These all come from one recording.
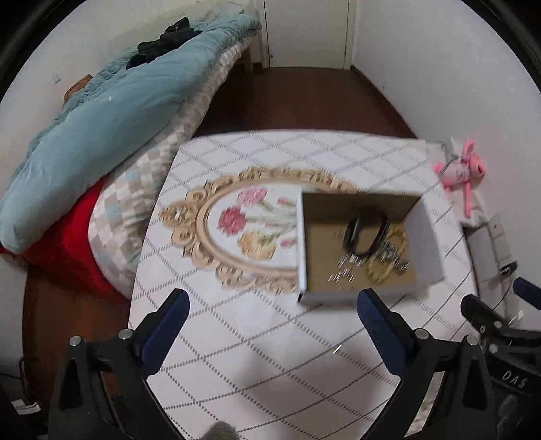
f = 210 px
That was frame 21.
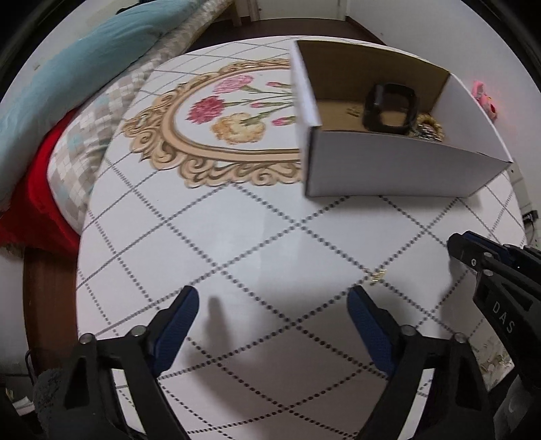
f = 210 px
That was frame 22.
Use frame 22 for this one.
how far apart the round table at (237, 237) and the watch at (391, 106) About 21.4 centimetres.
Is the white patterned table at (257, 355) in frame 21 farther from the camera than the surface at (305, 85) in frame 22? Yes.
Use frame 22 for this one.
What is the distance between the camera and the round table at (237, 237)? About 14.7 centimetres.
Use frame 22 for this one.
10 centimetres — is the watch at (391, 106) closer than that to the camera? No.
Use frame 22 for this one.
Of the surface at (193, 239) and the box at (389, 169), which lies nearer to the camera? The box at (389, 169).
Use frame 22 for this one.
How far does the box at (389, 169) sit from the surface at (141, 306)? About 20.7 centimetres.
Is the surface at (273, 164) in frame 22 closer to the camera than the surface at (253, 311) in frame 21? Yes.
